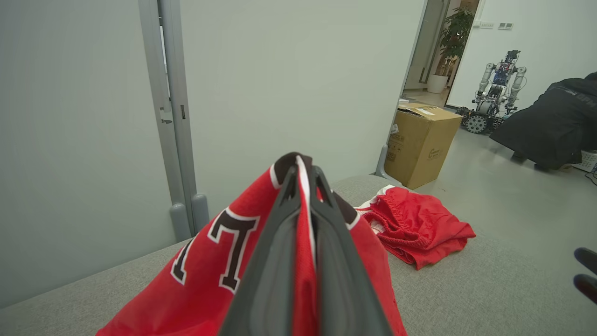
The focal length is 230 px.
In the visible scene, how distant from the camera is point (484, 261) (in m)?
0.293

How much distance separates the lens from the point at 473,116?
2.096 meters

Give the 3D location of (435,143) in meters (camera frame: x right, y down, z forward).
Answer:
(0.634, -0.084, 1.039)

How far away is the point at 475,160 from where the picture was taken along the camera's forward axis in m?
1.519

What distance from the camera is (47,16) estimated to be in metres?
0.287

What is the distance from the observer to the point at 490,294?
0.252m

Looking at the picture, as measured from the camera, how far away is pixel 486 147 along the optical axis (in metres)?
1.800

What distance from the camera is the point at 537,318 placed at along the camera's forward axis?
235mm

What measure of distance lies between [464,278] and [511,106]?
2709 millimetres

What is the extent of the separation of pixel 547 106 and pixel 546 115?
0.075 metres

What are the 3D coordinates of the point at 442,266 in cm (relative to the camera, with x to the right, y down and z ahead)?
(17.9, 12.8, 27.6)

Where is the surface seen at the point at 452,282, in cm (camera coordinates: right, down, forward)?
(18.0, 13.9, 25.7)

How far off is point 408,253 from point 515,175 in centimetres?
166.5

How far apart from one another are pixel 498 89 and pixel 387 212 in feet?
8.864

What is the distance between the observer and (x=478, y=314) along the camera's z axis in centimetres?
22.9

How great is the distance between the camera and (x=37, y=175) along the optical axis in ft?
1.153

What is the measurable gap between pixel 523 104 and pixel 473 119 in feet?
1.800

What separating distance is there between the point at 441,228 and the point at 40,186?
624 millimetres
